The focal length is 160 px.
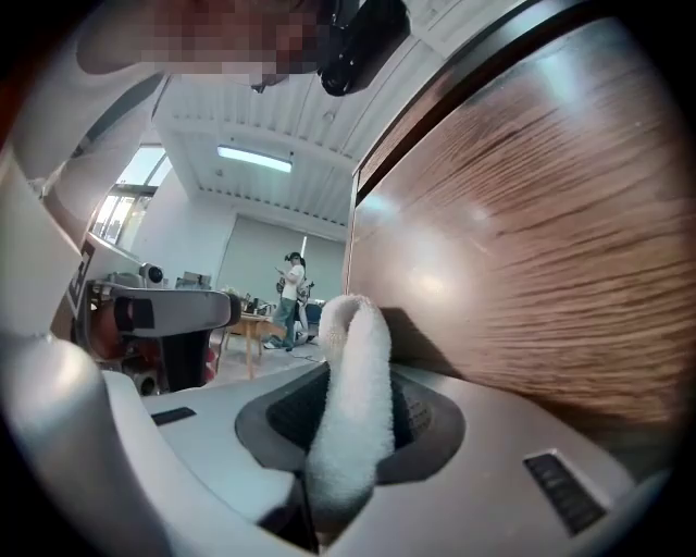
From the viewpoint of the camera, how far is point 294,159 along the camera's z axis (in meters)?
2.352

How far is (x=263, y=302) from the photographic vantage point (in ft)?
11.745

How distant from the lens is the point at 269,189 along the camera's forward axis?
3084mm

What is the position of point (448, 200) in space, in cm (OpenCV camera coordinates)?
(6.0, -5.0, 8.9)

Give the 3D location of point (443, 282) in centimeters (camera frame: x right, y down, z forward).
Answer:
(5.2, 0.1, 8.9)

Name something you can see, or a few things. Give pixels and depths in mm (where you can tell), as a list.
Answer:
- cabinet door (543, 239)
- cloth (353, 401): 80 mm

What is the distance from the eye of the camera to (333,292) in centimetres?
429.1

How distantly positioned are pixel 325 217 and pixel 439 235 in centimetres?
430.6

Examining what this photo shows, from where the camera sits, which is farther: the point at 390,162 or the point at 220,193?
the point at 220,193

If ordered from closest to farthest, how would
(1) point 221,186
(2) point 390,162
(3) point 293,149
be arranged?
(2) point 390,162 < (3) point 293,149 < (1) point 221,186

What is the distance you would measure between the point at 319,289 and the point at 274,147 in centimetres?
317.5

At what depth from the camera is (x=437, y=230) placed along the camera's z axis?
9.6cm

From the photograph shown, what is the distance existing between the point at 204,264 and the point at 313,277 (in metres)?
2.601

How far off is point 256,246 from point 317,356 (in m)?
3.037

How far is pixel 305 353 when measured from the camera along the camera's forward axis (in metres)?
2.222

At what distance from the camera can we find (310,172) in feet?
8.676

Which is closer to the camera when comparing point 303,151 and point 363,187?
point 363,187

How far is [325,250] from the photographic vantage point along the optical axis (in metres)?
4.353
